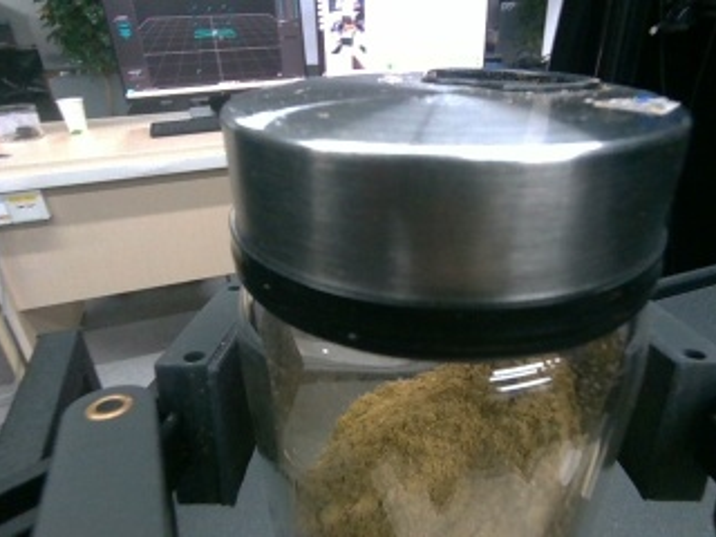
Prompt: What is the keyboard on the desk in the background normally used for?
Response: It is normally used for typing and giving commands to a computer.

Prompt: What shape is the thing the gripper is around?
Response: Roughly cylindrical.

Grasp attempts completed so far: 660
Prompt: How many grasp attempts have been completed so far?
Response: So far, 660 grasp attempts have been completed.

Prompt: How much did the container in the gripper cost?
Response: I can't tell its price from the photo.

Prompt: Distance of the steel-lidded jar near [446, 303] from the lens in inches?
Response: About 2.1 inches from the camera.

